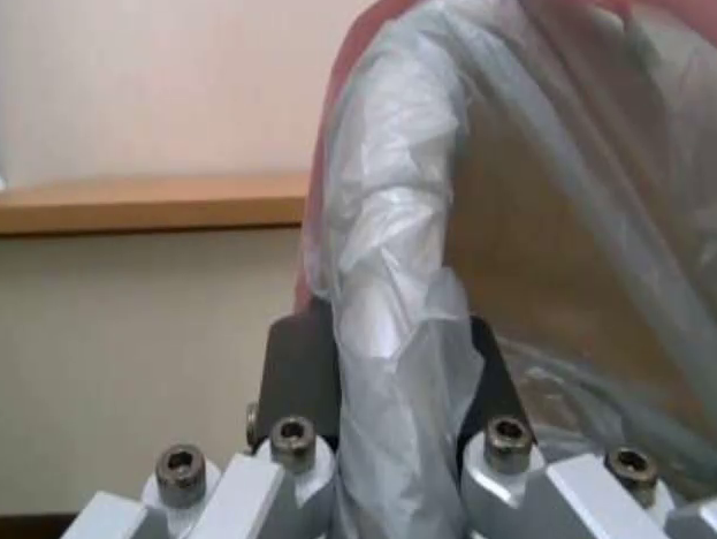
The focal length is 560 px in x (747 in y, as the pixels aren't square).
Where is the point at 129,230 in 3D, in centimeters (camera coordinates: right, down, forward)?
(-14.2, -1.8, 33.8)

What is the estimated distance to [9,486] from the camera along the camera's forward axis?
360mm

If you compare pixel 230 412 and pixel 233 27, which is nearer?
pixel 230 412

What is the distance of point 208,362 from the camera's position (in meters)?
0.36

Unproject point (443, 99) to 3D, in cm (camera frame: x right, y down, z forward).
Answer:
(1.4, -2.1, 9.6)

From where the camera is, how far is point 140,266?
1.130 ft

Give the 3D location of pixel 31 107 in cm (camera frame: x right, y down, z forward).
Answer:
(-38.3, -14.3, 63.4)

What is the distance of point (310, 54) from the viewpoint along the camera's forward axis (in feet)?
2.16

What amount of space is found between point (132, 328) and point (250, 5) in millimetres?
391

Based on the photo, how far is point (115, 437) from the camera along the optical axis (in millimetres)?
361

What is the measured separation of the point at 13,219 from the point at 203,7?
37.6 centimetres

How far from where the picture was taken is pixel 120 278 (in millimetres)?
344

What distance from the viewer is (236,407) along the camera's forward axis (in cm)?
36.7

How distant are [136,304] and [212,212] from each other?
70mm

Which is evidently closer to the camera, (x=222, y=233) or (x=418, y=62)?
(x=418, y=62)

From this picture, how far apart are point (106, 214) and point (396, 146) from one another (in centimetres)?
28.6

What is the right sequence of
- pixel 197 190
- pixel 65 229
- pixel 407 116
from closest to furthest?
pixel 407 116, pixel 65 229, pixel 197 190

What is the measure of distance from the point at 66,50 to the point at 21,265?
1.216ft

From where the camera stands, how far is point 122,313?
0.35 meters

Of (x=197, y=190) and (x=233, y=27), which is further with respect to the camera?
(x=233, y=27)

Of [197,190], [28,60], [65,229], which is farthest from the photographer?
[28,60]

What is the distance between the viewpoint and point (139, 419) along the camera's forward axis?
0.36 m
